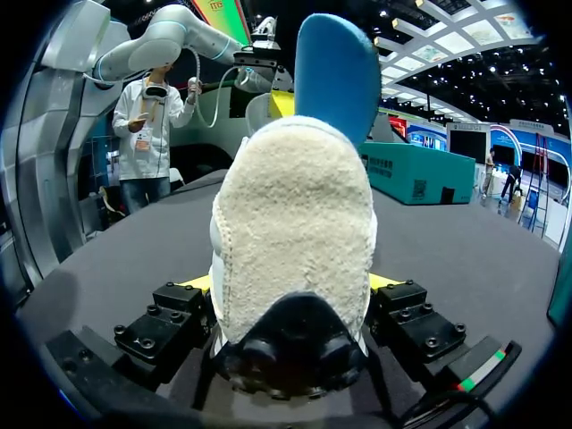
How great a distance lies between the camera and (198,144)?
7.854 feet

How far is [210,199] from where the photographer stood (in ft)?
1.379

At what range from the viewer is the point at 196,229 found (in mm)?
264

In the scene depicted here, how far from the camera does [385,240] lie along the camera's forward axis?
0.230m

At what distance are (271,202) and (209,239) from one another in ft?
0.672

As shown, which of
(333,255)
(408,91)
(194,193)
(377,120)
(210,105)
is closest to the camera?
(333,255)

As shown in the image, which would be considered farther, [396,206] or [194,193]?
[194,193]

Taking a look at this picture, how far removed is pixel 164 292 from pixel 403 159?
0.479m

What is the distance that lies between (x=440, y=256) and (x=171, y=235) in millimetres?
373

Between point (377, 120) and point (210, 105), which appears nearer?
point (377, 120)

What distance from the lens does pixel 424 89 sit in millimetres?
4860

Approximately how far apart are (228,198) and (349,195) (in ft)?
0.135

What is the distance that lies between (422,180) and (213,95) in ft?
9.072

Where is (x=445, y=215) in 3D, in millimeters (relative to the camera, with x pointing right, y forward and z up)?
(348, 310, -20)

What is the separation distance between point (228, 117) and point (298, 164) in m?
2.706

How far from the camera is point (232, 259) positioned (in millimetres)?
58

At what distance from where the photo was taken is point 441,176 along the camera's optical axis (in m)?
0.355

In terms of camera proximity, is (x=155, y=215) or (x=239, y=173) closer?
(x=239, y=173)

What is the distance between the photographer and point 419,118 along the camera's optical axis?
18.044ft

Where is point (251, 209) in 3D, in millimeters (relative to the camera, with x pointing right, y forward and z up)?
(-12, 61, -1)

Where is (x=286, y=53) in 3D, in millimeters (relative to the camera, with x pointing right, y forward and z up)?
(-1, 127, 136)

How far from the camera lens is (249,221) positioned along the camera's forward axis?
60mm

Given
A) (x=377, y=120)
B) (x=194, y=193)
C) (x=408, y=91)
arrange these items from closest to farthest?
(x=194, y=193) → (x=377, y=120) → (x=408, y=91)
